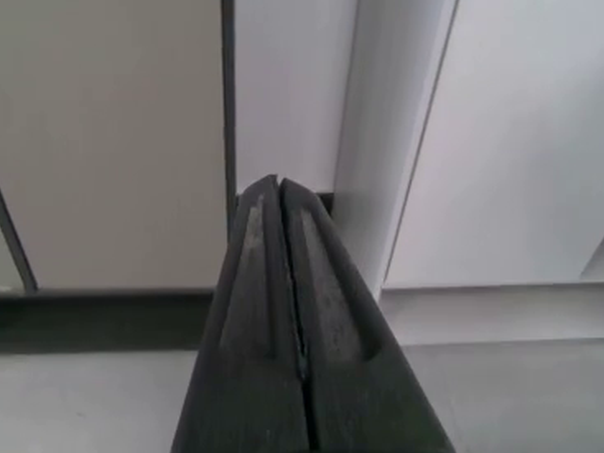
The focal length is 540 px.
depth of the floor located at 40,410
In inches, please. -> 25.3 in.
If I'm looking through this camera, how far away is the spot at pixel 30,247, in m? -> 0.565 m.
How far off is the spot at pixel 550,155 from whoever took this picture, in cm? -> 57.1 cm.
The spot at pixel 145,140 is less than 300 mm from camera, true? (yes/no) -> No.
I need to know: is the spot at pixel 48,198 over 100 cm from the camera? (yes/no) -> No.
